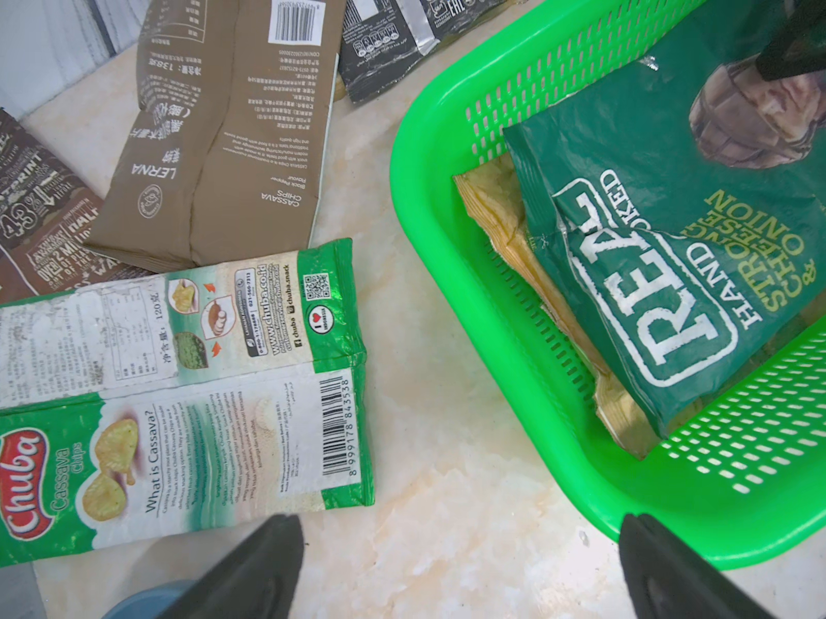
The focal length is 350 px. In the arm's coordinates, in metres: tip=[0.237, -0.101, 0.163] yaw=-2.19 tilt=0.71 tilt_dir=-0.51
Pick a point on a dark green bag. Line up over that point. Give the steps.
Dark green bag: at (711, 185)
Where the gripper would land: (468, 455)
Gap right in the picture ~ 0.154 m
Gap up in the picture ~ 0.153 m
Picture right, in the arm's axes = (cos(yaw), sin(yaw)) = (cos(-2.19), sin(-2.19)) = (-0.580, -0.814)
Picture up, in the arm's axes = (-sin(yaw), cos(yaw)) = (0.814, -0.580)
Move = gap right * picture right + gap up * picture up = 0.154 * (-0.580, -0.814) + 0.153 * (0.814, -0.580) = (0.035, -0.214) m
Target = tip + move = (0.237, -0.101) + (0.035, -0.214) = (0.272, -0.315) m
Length of the move = sqrt(0.035**2 + (-0.214)**2) = 0.217 m
Lined up already (within 0.02 m)? 0.217 >= 0.02, so no
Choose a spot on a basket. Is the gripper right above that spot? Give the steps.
Basket: at (825, 424)
Where the gripper would land: (468, 455)
Gap right in the picture ~ 0.172 m
Gap up in the picture ~ 0.021 m
Picture right, in the arm's axes = (cos(yaw), sin(yaw)) = (cos(-2.19), sin(-2.19)) = (-0.580, -0.814)
Picture up, in the arm's axes = (-sin(yaw), cos(yaw)) = (0.814, -0.580)
Move = gap right * picture right + gap up * picture up = 0.172 * (-0.580, -0.814) + 0.021 * (0.814, -0.580) = (-0.083, -0.152) m
Target = tip + move = (0.237, -0.101) + (-0.083, -0.152) = (0.154, -0.253) m
Length of the move = sqrt((-0.083)**2 + (-0.152)**2) = 0.173 m
Lined up (within 0.02 m)? 0.173 >= 0.02, so no
